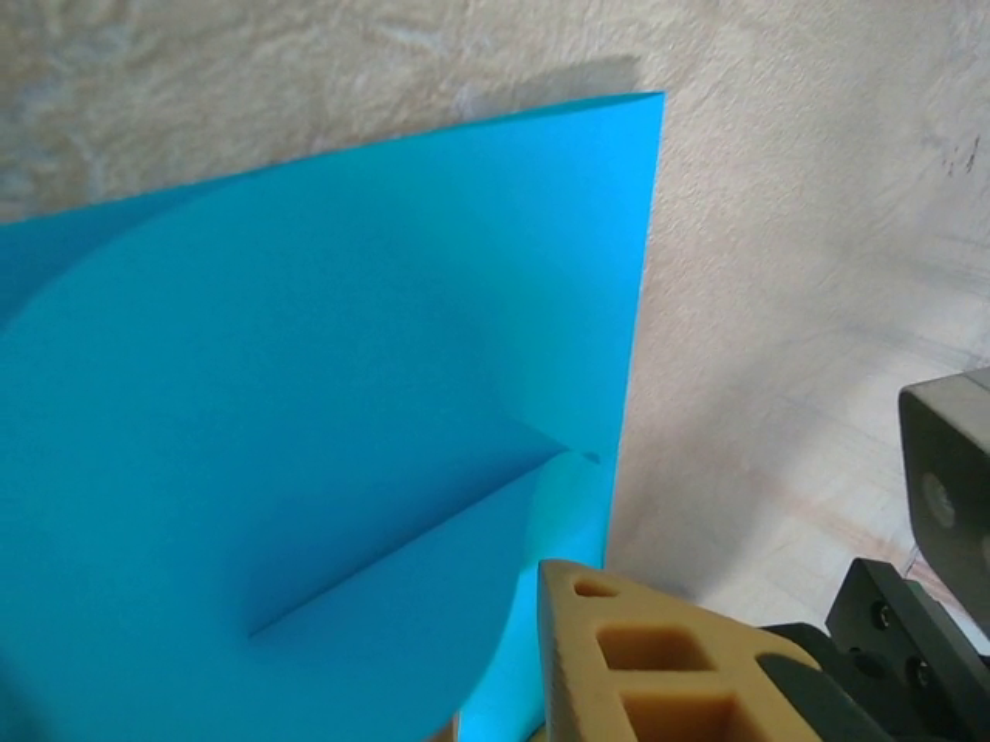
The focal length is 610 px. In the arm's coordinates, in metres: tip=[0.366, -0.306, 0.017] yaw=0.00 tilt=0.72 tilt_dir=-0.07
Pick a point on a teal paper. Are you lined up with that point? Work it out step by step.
Teal paper: pixel (314, 393)
Spot straight below the gripper: (483, 577)
Error right in the image ≈ -0.023 m
Error up in the image ≈ 0.043 m
Image right, in the arm's axes = (cos(yaw), sin(yaw)) = (cos(0.00), sin(0.00)) = (1.000, 0.000)
Image up, in the arm's axes = (-sin(yaw), cos(yaw)) = (0.000, 1.000)
Move = error right × image right + error up × image up = -0.023 × (1.000, 0.000) + 0.043 × (0.000, 1.000) = (-0.023, 0.043) m
Target = tip + move = (0.366, -0.306) + (-0.023, 0.043) = (0.343, -0.263) m
Length of the move = √((-0.023)² + 0.043²) = 0.049 m
Lined up (within 0.02 m)? 0.049 ≥ 0.02, so no
